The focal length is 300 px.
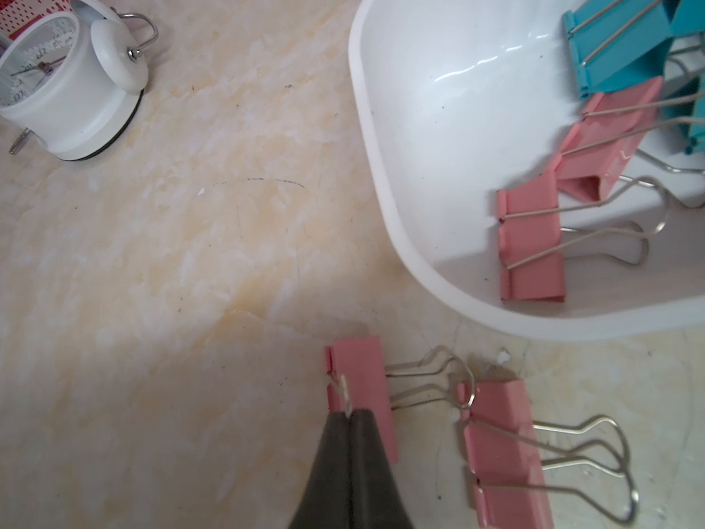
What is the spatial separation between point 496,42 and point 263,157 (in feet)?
0.52

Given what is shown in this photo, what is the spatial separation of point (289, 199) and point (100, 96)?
204 mm

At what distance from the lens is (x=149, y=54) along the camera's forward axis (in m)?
0.29

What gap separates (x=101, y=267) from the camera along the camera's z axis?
0.762 ft

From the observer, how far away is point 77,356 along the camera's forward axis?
8.49 inches

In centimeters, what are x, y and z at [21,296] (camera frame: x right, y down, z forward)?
(-29.0, 2.6, 25.3)

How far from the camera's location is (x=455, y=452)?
13.4 cm

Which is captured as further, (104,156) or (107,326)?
(104,156)

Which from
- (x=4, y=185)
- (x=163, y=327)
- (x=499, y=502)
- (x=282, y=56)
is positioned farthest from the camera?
(x=4, y=185)

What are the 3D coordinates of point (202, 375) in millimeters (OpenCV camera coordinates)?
(-92, 64, 181)

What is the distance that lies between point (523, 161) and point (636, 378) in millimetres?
102

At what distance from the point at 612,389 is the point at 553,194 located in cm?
7.9

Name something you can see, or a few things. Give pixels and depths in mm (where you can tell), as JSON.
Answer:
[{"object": "alarm clock", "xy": [57, 87], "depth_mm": 225}, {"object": "pink clip", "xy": [360, 366]}, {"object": "storage box", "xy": [372, 145], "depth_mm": 110}]

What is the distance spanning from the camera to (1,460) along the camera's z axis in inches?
8.35

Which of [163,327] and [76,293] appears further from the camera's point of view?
[76,293]

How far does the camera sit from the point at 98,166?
26.7 centimetres

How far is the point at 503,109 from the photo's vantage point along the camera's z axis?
165mm

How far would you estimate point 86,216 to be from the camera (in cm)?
25.4
